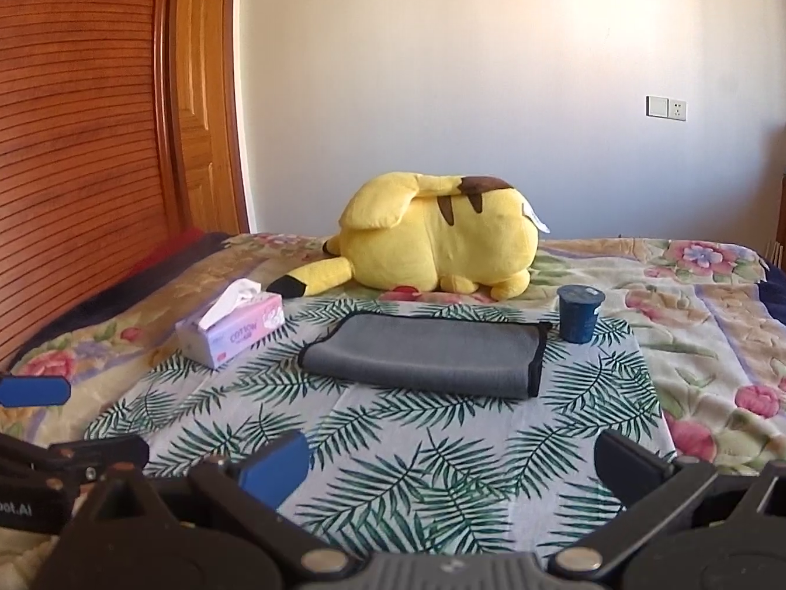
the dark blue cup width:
52 mm
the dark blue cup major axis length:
81 mm
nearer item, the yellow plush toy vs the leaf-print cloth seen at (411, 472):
The leaf-print cloth
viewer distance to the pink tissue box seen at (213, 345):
516 mm
